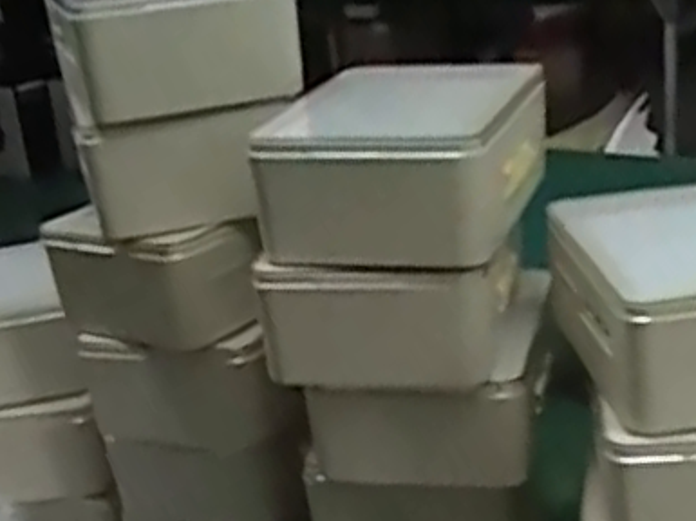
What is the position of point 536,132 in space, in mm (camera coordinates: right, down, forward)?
(85, -58, 541)

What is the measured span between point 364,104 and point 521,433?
166 mm

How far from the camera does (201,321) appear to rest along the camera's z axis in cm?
58.0

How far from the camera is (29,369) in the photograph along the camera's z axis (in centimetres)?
68.2

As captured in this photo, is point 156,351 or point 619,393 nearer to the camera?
point 619,393

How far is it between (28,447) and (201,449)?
0.379ft

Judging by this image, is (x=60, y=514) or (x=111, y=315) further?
(x=60, y=514)

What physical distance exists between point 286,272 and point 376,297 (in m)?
0.040

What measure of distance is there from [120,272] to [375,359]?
0.495ft

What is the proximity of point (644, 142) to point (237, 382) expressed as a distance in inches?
60.19

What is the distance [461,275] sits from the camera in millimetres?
492

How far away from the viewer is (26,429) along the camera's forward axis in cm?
69.5

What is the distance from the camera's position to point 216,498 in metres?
0.645

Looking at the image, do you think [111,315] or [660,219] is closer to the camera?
[660,219]

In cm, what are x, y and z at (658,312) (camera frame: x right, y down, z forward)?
(11.3, 1.9, 42.9)

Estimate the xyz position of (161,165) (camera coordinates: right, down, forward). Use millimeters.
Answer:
(-85, -43, 564)

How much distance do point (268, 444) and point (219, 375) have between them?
0.149 ft

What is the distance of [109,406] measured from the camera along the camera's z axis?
0.676 m

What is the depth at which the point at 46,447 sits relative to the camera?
27.21 inches

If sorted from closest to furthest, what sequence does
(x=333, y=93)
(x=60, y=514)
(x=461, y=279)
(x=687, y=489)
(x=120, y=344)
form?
(x=687, y=489)
(x=461, y=279)
(x=333, y=93)
(x=120, y=344)
(x=60, y=514)

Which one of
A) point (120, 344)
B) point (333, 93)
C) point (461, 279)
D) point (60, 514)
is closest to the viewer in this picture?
point (461, 279)

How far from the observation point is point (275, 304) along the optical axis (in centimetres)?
51.6

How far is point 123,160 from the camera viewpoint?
564 mm
